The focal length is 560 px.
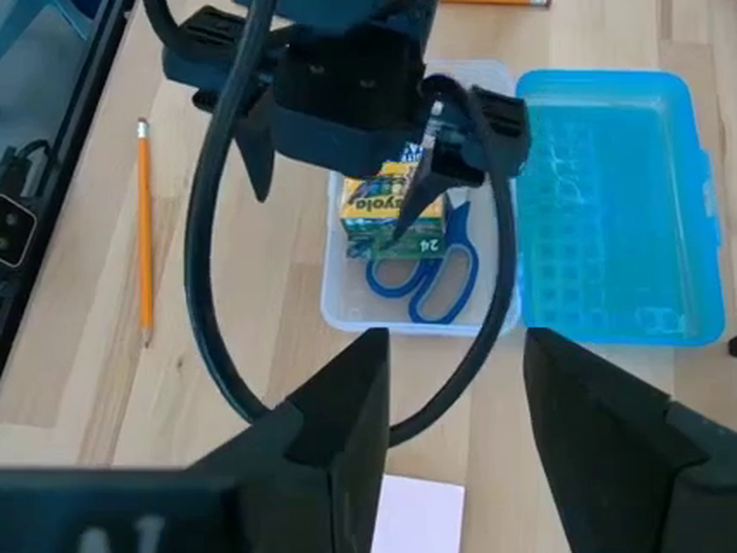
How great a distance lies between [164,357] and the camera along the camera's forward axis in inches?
16.02

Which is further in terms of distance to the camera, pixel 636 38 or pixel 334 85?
pixel 636 38

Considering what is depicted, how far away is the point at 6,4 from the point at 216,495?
1932mm

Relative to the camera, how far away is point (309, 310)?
1.353 ft

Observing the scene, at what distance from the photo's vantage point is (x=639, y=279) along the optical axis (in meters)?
0.39

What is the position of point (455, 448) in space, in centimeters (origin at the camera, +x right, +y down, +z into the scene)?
(5.8, 11.5, 37.6)

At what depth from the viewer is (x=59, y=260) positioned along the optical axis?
1.431ft

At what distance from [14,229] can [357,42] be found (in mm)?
314

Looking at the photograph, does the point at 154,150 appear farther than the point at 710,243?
Yes

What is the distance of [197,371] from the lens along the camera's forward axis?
0.40 meters

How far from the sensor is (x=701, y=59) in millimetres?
467

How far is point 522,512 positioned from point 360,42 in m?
0.30

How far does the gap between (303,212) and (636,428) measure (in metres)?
0.39

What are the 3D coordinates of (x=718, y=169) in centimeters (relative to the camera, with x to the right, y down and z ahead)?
(28.0, -8.5, 43.3)

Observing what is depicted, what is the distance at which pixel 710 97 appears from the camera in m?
0.45

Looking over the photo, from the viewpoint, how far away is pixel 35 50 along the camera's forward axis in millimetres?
1478

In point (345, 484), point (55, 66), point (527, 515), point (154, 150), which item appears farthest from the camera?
point (55, 66)
